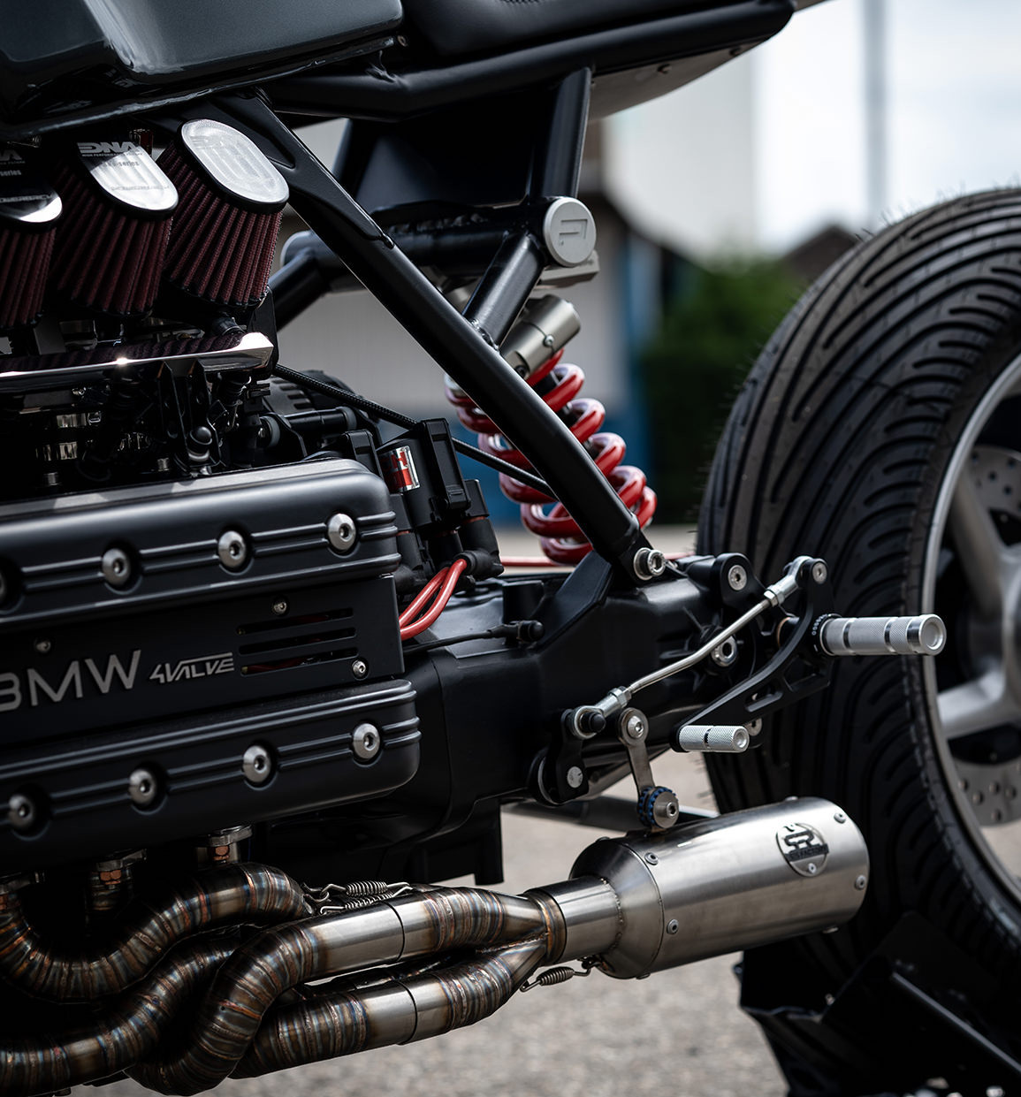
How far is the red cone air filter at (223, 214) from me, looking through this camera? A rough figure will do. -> around 1.49 m
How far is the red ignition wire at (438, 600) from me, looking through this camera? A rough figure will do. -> around 1.62 m
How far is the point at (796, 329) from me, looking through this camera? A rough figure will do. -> around 2.04 m
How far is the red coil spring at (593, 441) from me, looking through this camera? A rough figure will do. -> around 1.98 m
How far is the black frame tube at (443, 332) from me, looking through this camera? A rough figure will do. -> around 1.64 m
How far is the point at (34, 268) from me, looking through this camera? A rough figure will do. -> around 1.42 m
